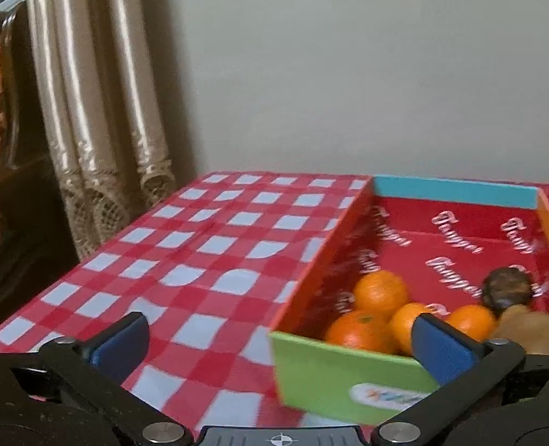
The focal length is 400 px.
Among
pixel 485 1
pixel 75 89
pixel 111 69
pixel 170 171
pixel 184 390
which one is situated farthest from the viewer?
pixel 170 171

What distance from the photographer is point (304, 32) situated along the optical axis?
54.8cm

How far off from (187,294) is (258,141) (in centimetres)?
37.9

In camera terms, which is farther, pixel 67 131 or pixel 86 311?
pixel 67 131

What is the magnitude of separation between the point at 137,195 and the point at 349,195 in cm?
37.1

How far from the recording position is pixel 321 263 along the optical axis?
0.845 ft

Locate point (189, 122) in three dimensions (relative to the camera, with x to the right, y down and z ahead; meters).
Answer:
(-0.151, -0.176, 0.683)

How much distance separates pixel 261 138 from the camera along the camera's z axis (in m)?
0.65

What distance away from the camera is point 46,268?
691 mm

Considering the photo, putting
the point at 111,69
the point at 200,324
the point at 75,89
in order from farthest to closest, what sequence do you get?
the point at 111,69 → the point at 75,89 → the point at 200,324

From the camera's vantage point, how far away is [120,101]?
0.61 meters

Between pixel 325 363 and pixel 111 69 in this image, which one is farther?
pixel 111 69

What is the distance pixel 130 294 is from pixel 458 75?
0.49 meters

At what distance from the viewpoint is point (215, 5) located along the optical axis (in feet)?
1.89

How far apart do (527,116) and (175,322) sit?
520 mm

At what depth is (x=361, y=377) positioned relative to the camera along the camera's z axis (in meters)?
0.18

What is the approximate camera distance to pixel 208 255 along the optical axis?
390mm

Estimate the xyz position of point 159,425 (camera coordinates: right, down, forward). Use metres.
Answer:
(-0.021, 0.036, 0.063)

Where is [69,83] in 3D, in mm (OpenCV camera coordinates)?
(-319, -215, 543)

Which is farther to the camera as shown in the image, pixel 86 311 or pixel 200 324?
pixel 86 311

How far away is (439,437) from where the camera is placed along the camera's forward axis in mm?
60

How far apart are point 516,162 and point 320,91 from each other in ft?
1.02

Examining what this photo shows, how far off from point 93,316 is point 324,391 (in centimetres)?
21.5
